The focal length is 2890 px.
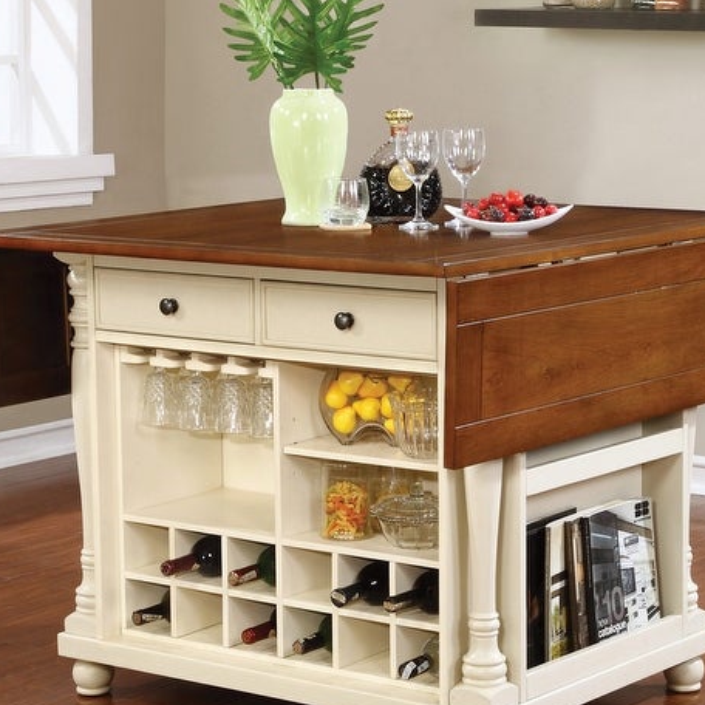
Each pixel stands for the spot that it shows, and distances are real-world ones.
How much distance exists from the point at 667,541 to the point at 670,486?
4.1 inches

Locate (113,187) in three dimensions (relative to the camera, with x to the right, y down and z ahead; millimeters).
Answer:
(-755, -520, 9127)

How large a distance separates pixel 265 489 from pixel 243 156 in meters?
3.79

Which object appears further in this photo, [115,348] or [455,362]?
[115,348]

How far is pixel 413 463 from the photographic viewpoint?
4.70 m

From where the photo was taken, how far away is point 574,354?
4740mm

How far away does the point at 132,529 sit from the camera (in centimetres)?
532

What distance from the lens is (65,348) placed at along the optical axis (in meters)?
5.41

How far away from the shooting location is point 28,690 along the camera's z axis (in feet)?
17.9

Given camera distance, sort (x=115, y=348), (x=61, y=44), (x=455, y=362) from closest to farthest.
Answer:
(x=455, y=362) < (x=115, y=348) < (x=61, y=44)

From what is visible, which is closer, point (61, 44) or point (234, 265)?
point (234, 265)

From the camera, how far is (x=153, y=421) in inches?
206

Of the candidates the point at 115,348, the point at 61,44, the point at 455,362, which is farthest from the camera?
the point at 61,44

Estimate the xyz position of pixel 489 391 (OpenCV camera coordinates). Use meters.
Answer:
(0.21, 0.06, 4.49)

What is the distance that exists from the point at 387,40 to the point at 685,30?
1290 mm

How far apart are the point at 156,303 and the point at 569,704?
994 mm

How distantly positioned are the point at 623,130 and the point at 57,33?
185 centimetres

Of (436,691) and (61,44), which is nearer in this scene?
(436,691)

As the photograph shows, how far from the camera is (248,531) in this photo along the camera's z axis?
16.6ft

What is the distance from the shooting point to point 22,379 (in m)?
5.31

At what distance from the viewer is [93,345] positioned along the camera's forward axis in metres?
5.18

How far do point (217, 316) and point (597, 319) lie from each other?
648mm

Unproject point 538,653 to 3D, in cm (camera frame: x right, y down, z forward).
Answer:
(32, 51, 490)
